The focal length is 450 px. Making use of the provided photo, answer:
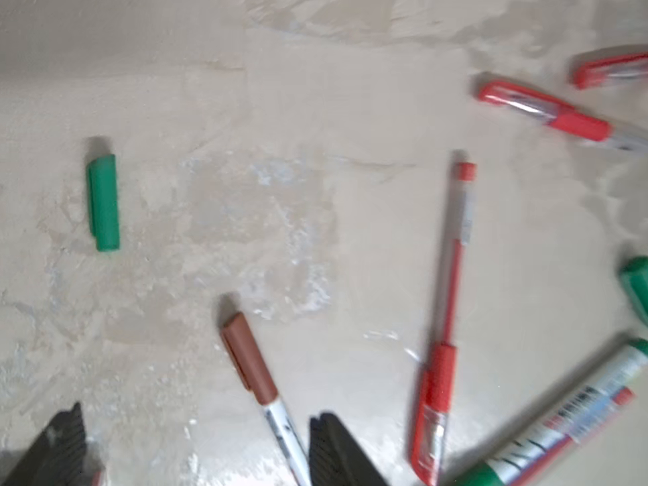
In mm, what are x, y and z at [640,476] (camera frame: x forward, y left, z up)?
(293, -150, -106)

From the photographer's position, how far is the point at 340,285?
0.231 metres

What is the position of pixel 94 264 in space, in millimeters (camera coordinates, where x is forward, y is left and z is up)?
(192, 105, -10)

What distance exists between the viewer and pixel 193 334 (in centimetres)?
21.1

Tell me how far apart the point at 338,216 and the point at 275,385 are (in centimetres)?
8.0

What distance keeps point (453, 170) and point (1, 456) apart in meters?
0.250

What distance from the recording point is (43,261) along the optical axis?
0.604 feet

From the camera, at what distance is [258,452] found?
0.229m

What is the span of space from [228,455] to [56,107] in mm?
175

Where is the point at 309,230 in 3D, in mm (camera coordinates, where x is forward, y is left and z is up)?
(222, 9, 6)

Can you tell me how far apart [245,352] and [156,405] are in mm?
49

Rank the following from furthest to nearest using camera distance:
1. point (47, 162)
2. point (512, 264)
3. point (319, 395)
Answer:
point (512, 264) > point (319, 395) > point (47, 162)

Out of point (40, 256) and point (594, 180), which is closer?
point (40, 256)

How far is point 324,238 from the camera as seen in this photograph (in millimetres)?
225

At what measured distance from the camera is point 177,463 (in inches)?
8.53

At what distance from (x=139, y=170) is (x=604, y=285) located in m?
0.236

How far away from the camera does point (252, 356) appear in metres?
0.214

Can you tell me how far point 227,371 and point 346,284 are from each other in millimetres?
69

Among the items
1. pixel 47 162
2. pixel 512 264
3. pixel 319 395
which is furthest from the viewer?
pixel 512 264

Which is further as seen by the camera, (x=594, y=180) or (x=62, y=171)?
(x=594, y=180)

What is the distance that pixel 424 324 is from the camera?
246 mm

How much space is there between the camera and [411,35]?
0.226 metres

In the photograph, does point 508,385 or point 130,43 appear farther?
point 508,385
